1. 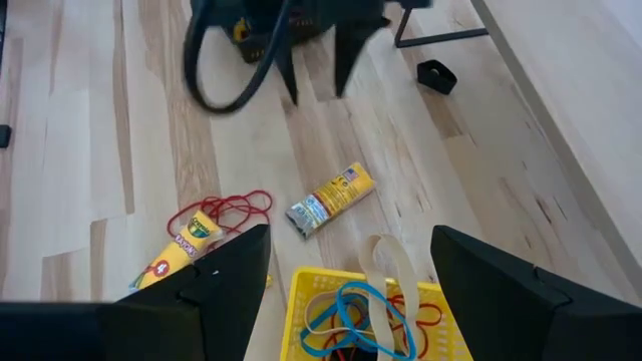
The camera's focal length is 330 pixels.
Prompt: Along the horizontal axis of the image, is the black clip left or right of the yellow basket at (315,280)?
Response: right

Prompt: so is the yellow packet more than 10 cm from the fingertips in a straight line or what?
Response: Yes

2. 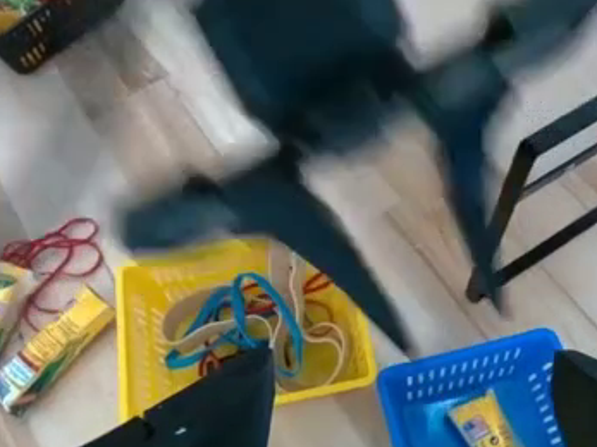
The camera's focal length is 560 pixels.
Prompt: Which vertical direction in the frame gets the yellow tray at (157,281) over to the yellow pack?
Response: down

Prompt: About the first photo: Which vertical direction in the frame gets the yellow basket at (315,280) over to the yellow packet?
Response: up

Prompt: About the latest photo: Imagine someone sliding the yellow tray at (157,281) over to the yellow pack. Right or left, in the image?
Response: left

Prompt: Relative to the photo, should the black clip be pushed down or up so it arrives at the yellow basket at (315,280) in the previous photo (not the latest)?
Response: down

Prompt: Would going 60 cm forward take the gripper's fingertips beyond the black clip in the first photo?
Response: Yes

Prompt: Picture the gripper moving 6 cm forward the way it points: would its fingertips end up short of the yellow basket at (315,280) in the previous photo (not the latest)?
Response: Yes

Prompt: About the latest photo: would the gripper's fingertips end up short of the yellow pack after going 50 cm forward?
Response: No

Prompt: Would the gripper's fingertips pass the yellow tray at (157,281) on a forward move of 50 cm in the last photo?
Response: Yes

